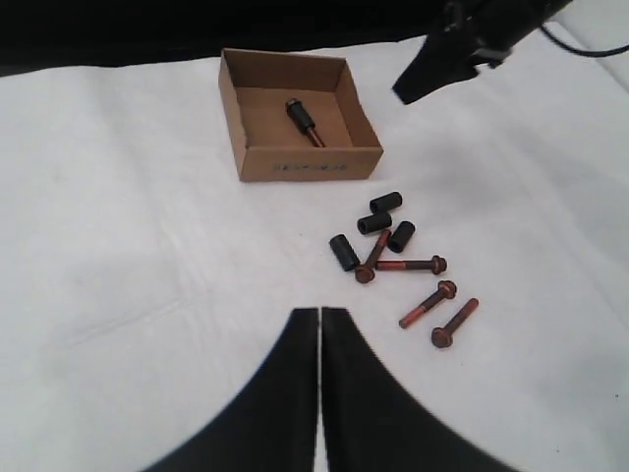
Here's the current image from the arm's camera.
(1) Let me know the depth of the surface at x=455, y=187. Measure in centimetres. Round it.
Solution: 57 centimetres
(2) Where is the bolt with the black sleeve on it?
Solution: It is inside the open brown box.
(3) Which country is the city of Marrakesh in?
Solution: Marrakesh is in Morocco.
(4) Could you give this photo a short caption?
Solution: Bolts and black sleeves beside an open box
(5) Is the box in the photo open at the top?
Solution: Yes, the box is open at the top.
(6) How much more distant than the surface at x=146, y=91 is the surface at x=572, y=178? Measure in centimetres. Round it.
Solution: 11 centimetres
